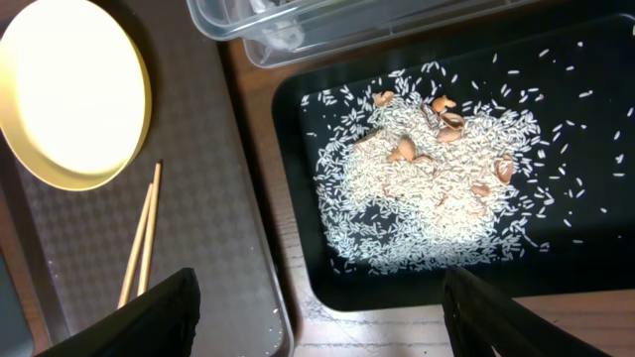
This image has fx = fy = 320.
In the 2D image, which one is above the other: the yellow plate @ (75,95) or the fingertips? the yellow plate @ (75,95)
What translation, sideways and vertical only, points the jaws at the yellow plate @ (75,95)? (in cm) left by 24.8, up by 1.1
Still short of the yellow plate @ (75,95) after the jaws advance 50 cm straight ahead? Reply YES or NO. NO
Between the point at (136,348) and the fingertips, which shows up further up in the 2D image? the fingertips
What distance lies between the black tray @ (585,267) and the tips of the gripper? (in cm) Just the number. 24.4
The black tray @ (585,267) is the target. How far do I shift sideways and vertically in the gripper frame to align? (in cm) right by 19.8, down by 8.6
